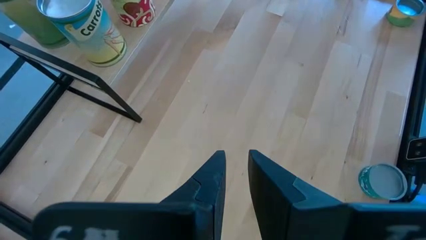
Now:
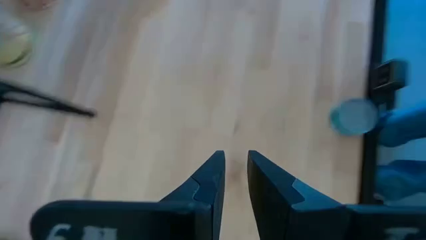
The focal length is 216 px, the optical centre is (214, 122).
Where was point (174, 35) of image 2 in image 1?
[227, 69]
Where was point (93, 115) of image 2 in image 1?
[138, 121]
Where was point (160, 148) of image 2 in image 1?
[192, 165]
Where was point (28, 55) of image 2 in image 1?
[115, 60]
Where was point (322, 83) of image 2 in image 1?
[355, 142]
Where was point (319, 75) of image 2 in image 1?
[354, 134]
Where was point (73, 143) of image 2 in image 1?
[115, 141]
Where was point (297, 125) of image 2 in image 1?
[326, 176]
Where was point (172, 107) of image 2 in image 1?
[211, 131]
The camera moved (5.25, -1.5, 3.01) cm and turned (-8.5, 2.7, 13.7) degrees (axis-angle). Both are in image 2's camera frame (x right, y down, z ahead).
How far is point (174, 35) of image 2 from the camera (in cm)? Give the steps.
Same point in image 1: (227, 69)
Lens distortion: small
Without the rotation = (227, 69) rotated by (8.5, -2.7, -13.7) degrees = (200, 33)
Shift in x = 200 - 174 = 26 px
Pixels from centre = 200 - 214 = -14 px
Depth = (focal length × move right - pixels from centre × move ahead) / shift = (216 × 5.25 - (-14) × 3.01) / 26 = (1134 - (-42.14)) / 26 = 1176.14 / 26 = 45.2 cm
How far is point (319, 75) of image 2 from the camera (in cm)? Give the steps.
Same point in image 1: (354, 134)
Lens distortion: small
Without the rotation = (354, 134) rotated by (8.5, -2.7, -13.7) degrees = (337, 70)
Shift in x = 337 - 319 = 18 px
Pixels from centre = 337 - 214 = 123 px
Depth = (focal length × move right - pixels from centre × move ahead) / shift = (216 × 5.25 - 123 × 3.01) / 18 = (1134 - 370.23) / 18 = 763.77 / 18 = 42.4 cm
